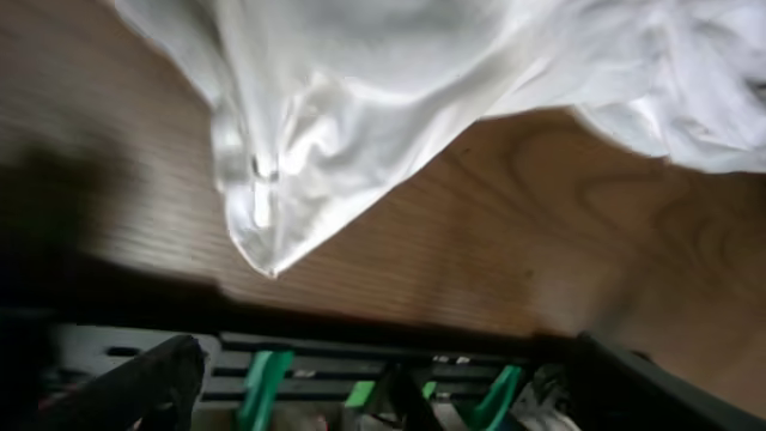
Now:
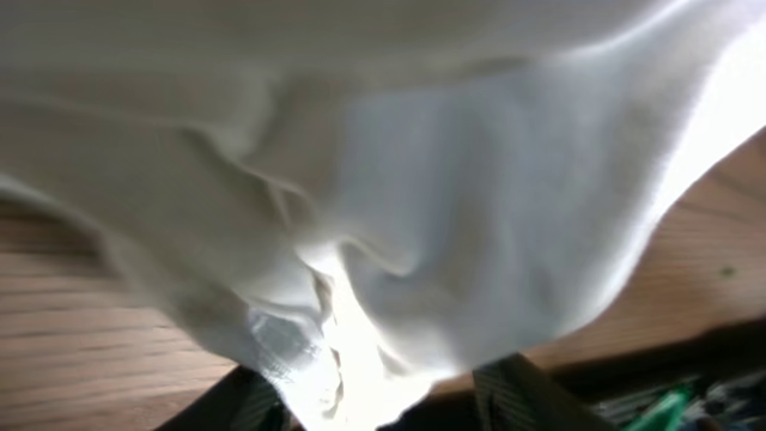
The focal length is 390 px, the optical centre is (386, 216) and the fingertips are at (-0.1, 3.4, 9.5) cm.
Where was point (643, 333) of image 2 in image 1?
[486, 313]
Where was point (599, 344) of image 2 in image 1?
[456, 311]
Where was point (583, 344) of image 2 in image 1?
[444, 305]
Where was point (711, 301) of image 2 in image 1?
[527, 299]
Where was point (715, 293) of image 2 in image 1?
[527, 291]
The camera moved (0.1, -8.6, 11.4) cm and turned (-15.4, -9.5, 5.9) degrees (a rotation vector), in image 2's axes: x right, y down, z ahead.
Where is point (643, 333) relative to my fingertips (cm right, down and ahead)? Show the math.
Match in image 1: (486, 313)
Lens distortion: small
With the camera's turn undone = (486, 313) rotated by (15.4, 9.5, -5.9) degrees = (560, 194)
Parallax in y = 194 - 333 = -139 px
Pixels from centre = 194 - 216 = -22 px
Depth = (focal length · move down - pixels from centre · move ahead) / parallax = (390 · (-8.6) - (-22) · 11.4) / (-139) = (-3354 - (-250.8)) / (-139) = -3103.2 / (-139) = 22.3 cm
Right of the camera ≈ 14.9 cm
Down from the camera ≈ 6.8 cm
From the fingertips = (right, down, depth) - fingertips = (14.9, 6.8, 22.3) - (-0.1, 3.4, 9.5) = (15.0, 3.4, 12.8) cm
Between the fingers? no
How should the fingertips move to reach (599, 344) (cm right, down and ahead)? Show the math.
Match in image 1: (456, 311)
Lens distortion: small
With the camera's turn undone = (456, 311) rotated by (15.4, 9.5, -5.9) degrees = (527, 195)
Parallax in y = 195 - 344 = -149 px
Pixels from centre = 195 - 216 = -21 px
Depth = (focal length · move down - pixels from centre · move ahead) / parallax = (390 · (-8.6) - (-21) · 11.4) / (-149) = (-3354 - (-239.4)) / (-149) = -3114.6 / (-149) = 20.9 cm
Right of the camera = (x - centre x) · depth / focal length = (599 - 386) · 20.9 / 390 = 11.4 cm
Down from the camera = (y - centre y) · depth / focal length = (344 - 216) · 20.9 / 390 = 6.9 cm
From the fingertips = (right, down, depth) - fingertips = (11.4, 6.9, 20.9) - (-0.1, 3.4, 9.5) = (11.5, 3.5, 11.4) cm
Between the fingers? no
